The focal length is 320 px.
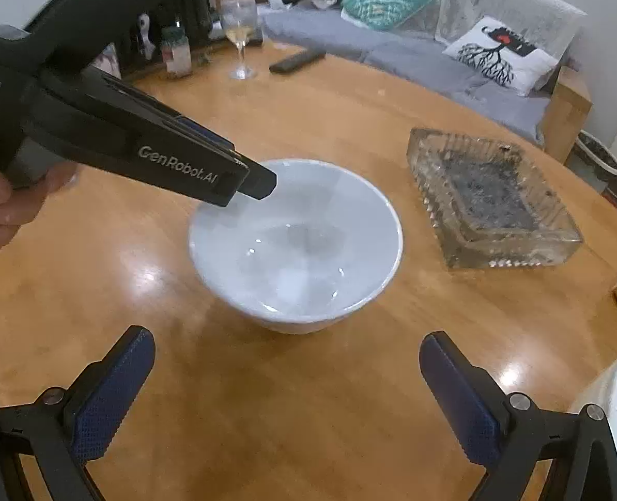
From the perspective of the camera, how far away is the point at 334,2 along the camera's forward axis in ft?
4.542

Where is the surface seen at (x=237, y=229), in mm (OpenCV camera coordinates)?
(-46, -14, 204)

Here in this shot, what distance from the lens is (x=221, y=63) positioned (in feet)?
1.650

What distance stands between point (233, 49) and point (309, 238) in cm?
55.6

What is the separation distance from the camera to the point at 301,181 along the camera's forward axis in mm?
211

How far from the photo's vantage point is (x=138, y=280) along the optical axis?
0.683ft

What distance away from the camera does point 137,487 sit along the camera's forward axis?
0.395 feet

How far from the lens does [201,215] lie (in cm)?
17.6

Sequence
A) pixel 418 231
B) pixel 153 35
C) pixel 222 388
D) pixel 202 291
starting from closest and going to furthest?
pixel 222 388 → pixel 202 291 → pixel 418 231 → pixel 153 35

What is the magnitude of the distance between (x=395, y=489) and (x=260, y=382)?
10.2 cm

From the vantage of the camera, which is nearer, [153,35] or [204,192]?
[204,192]

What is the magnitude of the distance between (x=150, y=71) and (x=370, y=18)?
1208 millimetres

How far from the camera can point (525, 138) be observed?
2.279ft

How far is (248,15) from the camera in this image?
38.5 centimetres

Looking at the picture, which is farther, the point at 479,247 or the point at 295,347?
the point at 479,247

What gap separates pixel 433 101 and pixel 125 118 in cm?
48.4

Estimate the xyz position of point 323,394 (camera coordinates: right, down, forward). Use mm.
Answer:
(10, 83, 170)

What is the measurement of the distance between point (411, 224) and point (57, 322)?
0.294 m

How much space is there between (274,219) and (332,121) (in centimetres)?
20.4

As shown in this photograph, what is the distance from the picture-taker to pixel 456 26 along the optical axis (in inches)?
42.63

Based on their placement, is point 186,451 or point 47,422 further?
point 186,451

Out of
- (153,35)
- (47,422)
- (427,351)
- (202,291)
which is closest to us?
(47,422)

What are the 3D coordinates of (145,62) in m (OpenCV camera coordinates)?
(-0.313, -0.368, 0.483)
